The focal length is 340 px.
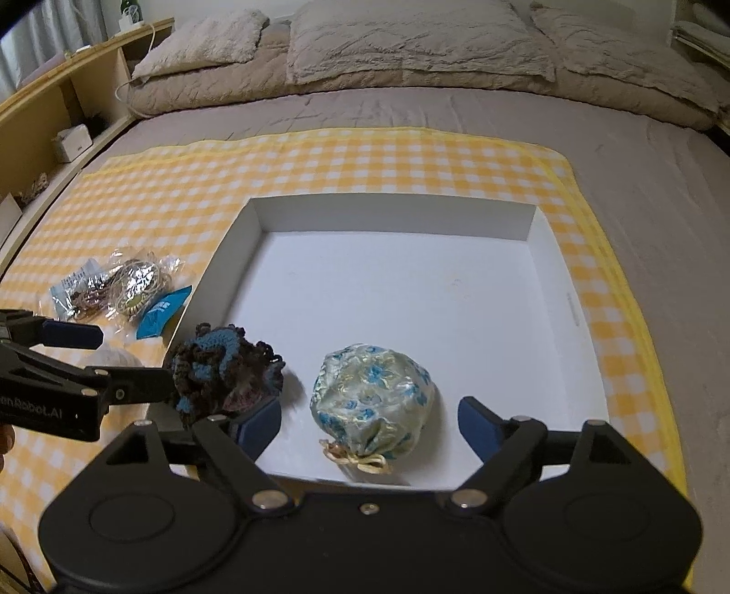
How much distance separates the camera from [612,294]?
0.974ft

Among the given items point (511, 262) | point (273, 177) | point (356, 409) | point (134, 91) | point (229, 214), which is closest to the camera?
point (356, 409)

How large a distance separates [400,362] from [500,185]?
330 mm

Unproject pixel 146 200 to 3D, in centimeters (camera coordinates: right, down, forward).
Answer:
(-37.8, -19.5, 45.2)

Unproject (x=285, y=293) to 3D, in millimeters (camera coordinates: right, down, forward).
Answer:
(-82, -23, 315)

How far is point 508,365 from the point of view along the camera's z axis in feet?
0.853

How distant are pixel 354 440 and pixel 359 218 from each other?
0.240 m

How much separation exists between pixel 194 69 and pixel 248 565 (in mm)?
1070

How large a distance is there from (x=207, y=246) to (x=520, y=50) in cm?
86.2

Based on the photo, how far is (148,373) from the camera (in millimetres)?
143

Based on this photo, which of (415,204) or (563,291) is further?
(415,204)

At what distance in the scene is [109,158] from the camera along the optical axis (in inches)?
22.15

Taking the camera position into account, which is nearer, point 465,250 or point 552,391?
point 552,391

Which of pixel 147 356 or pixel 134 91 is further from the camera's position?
pixel 134 91

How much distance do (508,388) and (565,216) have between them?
0.269 meters

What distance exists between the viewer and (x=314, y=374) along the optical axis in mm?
264

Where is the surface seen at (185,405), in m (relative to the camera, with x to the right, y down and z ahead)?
(-0.124, 0.058, 0.196)

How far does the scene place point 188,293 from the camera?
0.993 ft

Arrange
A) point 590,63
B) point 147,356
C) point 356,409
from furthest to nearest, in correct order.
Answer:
point 590,63, point 147,356, point 356,409

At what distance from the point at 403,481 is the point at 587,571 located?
196 mm

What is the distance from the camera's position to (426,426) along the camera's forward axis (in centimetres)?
23.5

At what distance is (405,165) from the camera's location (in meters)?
0.446

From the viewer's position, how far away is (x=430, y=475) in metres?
0.214
